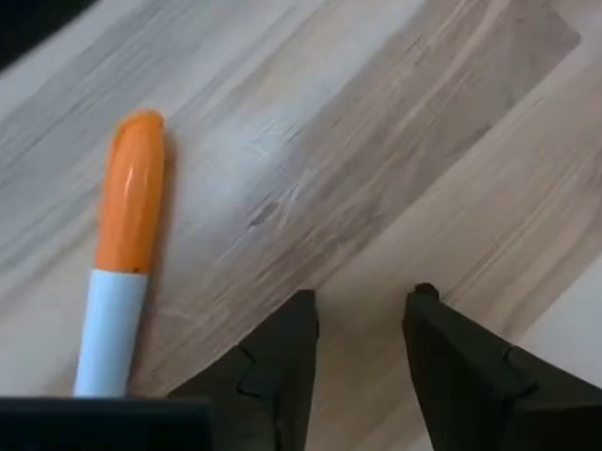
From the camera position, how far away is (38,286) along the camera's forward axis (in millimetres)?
111

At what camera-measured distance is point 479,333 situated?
3.08 inches

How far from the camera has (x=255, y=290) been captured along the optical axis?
0.359ft

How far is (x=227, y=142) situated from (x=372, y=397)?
0.073 meters

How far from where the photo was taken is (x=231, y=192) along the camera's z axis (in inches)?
4.40

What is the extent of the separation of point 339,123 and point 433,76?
28mm

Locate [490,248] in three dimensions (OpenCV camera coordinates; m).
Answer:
(0.048, 0.006, 0.109)

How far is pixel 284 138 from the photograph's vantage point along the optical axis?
11.3 cm

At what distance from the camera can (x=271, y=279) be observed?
0.110 metres

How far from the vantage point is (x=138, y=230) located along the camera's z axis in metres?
0.105

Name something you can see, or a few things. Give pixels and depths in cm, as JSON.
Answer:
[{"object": "orange-capped white marker", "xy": [125, 245], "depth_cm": 10.4}]

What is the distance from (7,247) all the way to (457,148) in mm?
116

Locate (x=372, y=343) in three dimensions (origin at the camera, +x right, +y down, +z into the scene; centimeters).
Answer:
(1.8, 2.9, 10.8)

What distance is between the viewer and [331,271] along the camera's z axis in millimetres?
109

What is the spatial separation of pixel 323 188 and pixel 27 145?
75 mm
